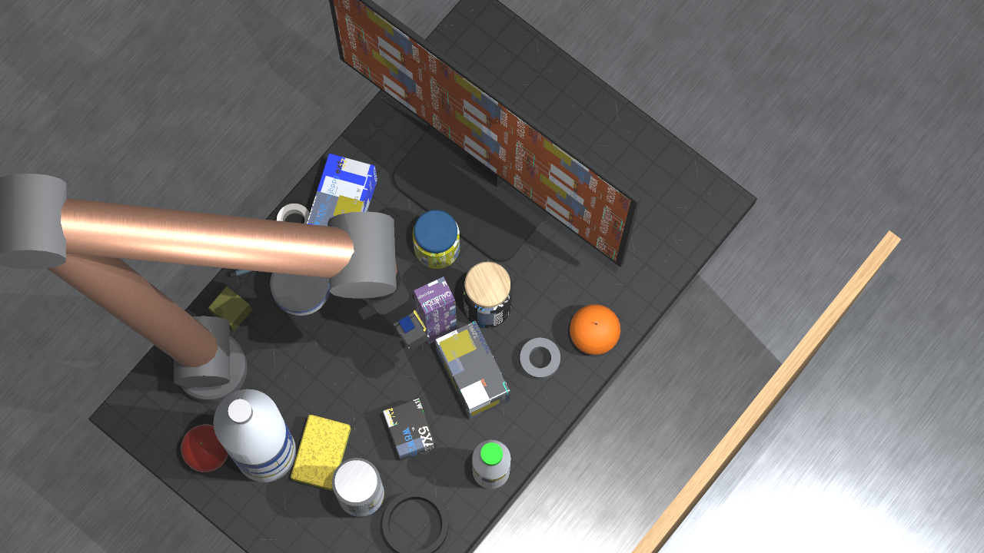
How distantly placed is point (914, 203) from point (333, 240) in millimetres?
1727

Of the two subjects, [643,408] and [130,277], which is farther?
[643,408]

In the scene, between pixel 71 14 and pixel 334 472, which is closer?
pixel 334 472

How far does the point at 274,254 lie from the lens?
2232mm

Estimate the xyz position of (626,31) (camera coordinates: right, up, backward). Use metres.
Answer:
(0.257, 0.466, -3.780)

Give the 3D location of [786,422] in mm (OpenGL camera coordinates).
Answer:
(533, -264, -3589)

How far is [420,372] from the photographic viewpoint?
9.406 feet

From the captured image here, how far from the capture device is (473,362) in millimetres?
2796

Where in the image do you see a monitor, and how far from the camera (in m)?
[480,146], 2.762 m

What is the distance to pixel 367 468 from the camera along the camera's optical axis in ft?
8.88

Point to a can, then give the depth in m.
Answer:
(358, 487), 2.701 m

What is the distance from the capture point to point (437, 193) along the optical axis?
2.93 m

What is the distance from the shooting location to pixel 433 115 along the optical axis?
2.79 m

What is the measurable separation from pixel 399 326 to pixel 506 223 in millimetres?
484

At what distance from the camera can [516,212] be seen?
2.92 metres

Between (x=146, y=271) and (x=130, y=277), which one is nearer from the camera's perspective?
(x=130, y=277)

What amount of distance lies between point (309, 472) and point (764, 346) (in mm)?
1128

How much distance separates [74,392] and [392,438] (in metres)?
0.99

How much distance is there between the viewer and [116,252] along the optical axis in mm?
2151
